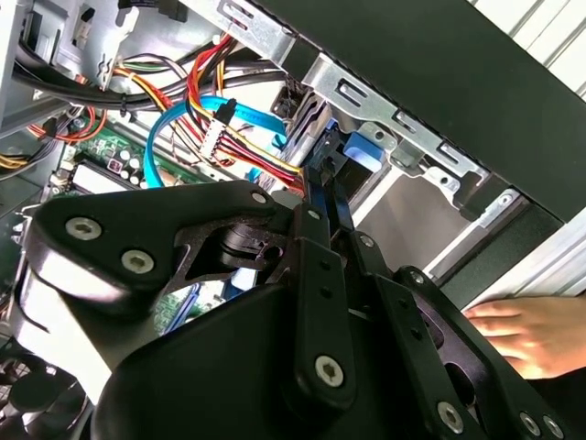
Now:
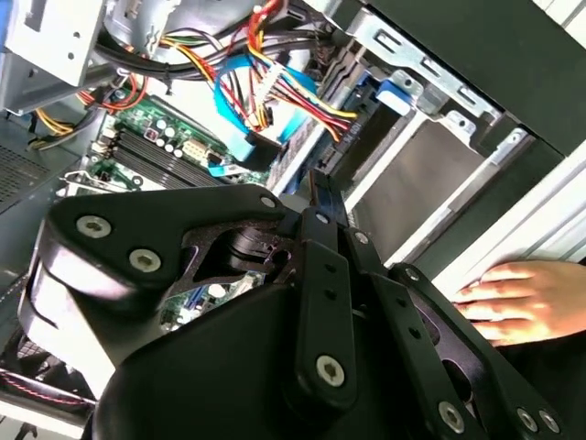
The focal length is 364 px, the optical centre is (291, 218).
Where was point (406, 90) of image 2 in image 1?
[378, 143]
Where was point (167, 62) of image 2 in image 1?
[124, 92]
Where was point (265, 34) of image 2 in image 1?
[226, 65]
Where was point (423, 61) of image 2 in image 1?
[395, 115]
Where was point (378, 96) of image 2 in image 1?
[345, 151]
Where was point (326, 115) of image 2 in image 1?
[284, 173]
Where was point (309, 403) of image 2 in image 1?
on the gripper
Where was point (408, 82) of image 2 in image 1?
[380, 135]
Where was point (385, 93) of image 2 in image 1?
[352, 149]
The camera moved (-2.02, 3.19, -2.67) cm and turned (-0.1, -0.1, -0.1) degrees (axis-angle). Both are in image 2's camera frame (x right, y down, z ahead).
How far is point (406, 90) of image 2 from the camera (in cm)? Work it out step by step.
In image 1: (378, 143)
Lens distortion: small
With the camera's turn undone = (378, 143) rotated by (0.1, 0.1, 0.1) degrees = (379, 142)
Disparity in y = 142 - 90 = 52 px
Pixels from centre = 142 - 218 = -76 px
Depth = (focal length · move down - pixels from centre · move ahead) / disparity = (364 · 3.19 - (-76) · (-2.67)) / 52 = (1161.16 - 202.92) / 52 = 958.24 / 52 = 18.4 cm
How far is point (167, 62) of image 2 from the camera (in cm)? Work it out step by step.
In image 1: (124, 92)
Lens distortion: small
With the camera's turn undone = (124, 92) rotated by (0.1, 0.1, 0.1) degrees = (125, 91)
Disparity in x = 125 - 167 = -42 px
Pixels from centre = 125 - 291 = -166 px
Depth = (focal length · move right - pixels from centre · move ahead) / disparity = (364 · (-2.02) - (-166) · (-2.67)) / (-42) = (-735.28 - 443.22) / (-42) = -1178.5 / (-42) = 28.1 cm
